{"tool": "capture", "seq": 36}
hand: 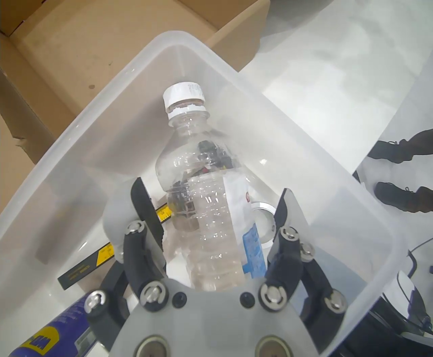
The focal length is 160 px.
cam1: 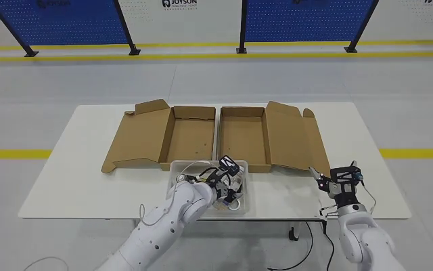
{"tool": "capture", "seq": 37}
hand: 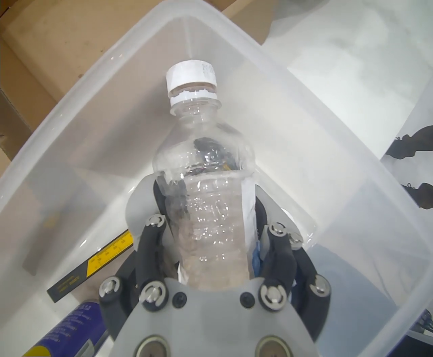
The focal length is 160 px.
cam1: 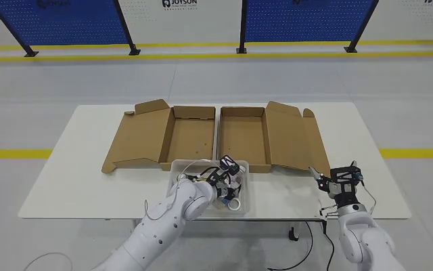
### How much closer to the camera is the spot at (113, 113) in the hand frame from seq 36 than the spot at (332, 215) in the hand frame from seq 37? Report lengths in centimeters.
6.6 centimeters

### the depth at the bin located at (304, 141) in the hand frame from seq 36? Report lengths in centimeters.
9.1 centimeters

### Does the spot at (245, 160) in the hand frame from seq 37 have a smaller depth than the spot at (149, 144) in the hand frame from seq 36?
yep

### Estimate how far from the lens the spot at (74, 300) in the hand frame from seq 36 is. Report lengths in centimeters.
17.6 centimeters

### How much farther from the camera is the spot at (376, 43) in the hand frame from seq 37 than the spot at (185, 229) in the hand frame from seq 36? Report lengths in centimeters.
6.9 centimeters

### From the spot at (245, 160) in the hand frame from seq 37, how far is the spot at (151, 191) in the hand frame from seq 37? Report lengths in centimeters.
6.5 centimeters

